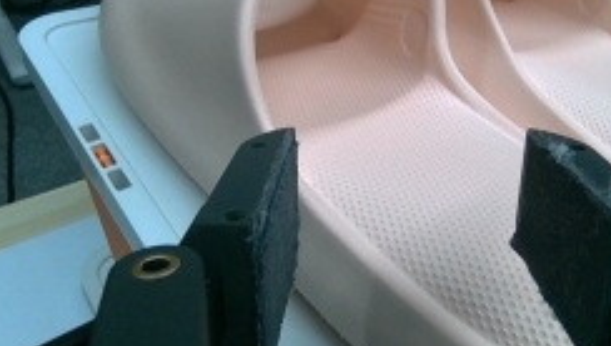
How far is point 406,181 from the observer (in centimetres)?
14.5

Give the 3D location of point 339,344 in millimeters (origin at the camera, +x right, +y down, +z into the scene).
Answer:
(9, 44, 143)

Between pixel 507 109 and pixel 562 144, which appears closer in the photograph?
pixel 562 144

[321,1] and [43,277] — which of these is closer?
[321,1]

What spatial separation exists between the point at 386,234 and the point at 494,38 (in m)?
0.107

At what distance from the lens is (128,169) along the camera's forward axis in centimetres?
18.0

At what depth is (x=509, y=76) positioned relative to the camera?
19.3 cm

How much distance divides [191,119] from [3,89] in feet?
5.359

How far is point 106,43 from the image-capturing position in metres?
0.207

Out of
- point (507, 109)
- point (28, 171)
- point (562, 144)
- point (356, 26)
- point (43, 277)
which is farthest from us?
point (28, 171)

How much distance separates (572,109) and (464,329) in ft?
0.349

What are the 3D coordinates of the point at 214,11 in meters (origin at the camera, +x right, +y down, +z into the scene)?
(-0.025, -0.045, 0.153)

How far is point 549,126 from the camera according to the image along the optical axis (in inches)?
7.07

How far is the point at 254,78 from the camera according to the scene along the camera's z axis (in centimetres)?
14.6

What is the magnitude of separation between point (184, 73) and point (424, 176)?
0.078 metres

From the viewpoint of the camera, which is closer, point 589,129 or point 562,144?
point 562,144

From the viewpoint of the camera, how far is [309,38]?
0.227 meters

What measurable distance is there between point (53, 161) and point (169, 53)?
4.437 ft

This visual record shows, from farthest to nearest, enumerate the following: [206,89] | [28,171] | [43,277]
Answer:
[28,171]
[43,277]
[206,89]

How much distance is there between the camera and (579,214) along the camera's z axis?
7.5 cm

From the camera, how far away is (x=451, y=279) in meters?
0.122

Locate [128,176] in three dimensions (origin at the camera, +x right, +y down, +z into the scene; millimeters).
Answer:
(-55, 1, 178)

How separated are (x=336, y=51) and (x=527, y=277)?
129 millimetres
